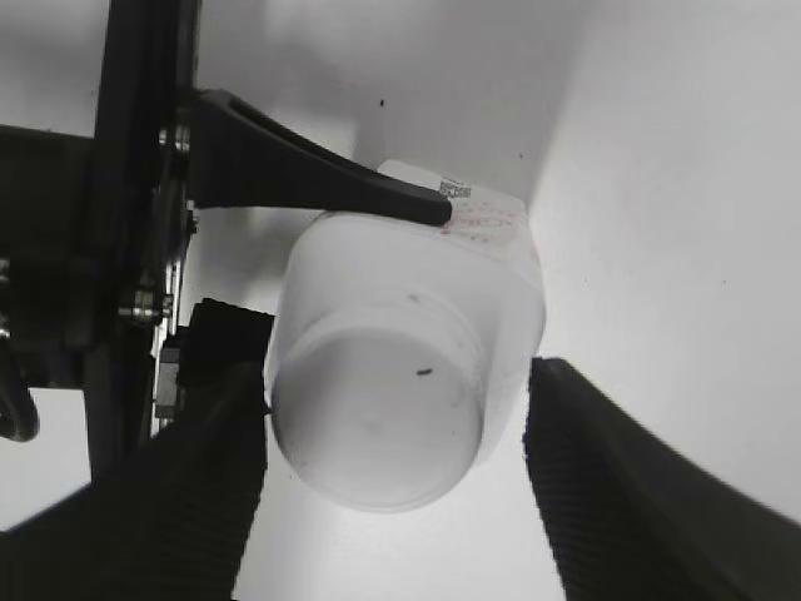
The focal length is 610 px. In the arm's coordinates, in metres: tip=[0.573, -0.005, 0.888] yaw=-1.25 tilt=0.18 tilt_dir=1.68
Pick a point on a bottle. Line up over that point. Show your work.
Bottle: at (407, 334)
Spot straight below the gripper: (397, 406)
Offset right in the picture: about 0.002 m
Offset up in the picture: about 0.019 m
Picture right, in the arm's axes = (cos(yaw), sin(yaw)) = (cos(-1.25), sin(-1.25)) = (0.315, -0.949)
Picture up, in the arm's axes = (-sin(yaw), cos(yaw)) = (0.949, 0.315)
Move = offset right * picture right + offset up * picture up = 0.002 * (0.315, -0.949) + 0.019 * (0.949, 0.315) = (0.019, 0.004) m
Target = tip + move = (0.573, -0.005) + (0.019, 0.004) = (0.592, -0.001) m
Length of the move = sqrt(0.019^2 + 0.004^2) = 0.019 m
Already lined up (within 0.02 m)? 0.019 < 0.02, so yes
